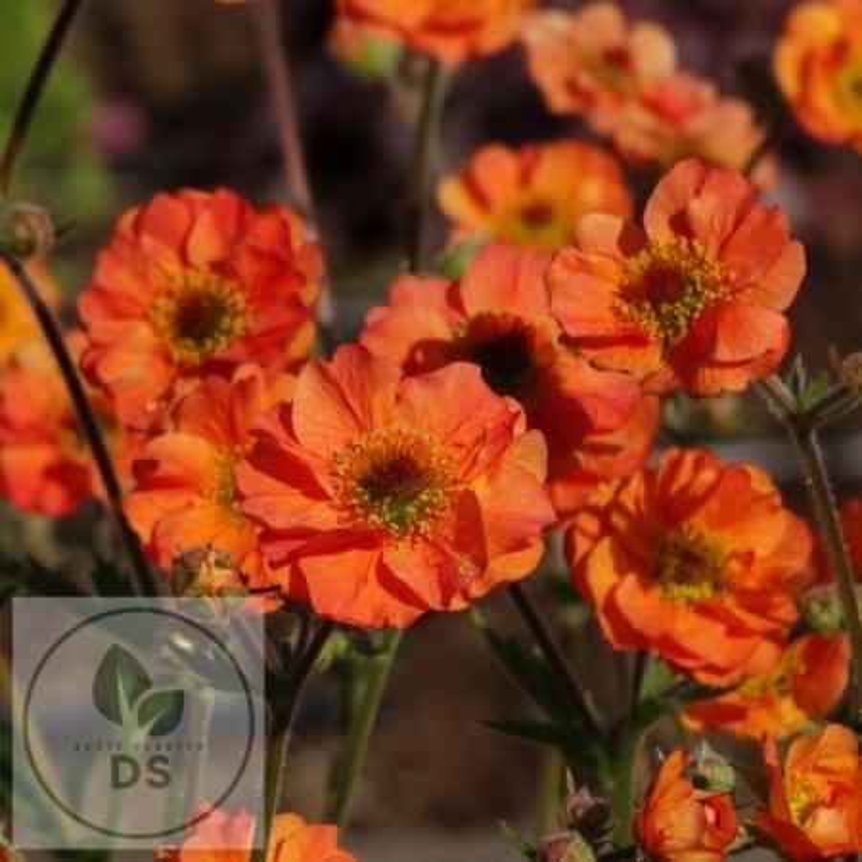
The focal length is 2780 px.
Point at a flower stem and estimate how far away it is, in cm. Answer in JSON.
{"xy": [424, 161], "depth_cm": 47.9}
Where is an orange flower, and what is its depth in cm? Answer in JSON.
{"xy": [395, 491], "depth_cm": 34.3}
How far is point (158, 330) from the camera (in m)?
0.392
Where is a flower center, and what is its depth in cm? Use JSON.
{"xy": [393, 481], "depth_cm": 34.4}
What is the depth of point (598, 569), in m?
0.374
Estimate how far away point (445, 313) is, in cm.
38.0
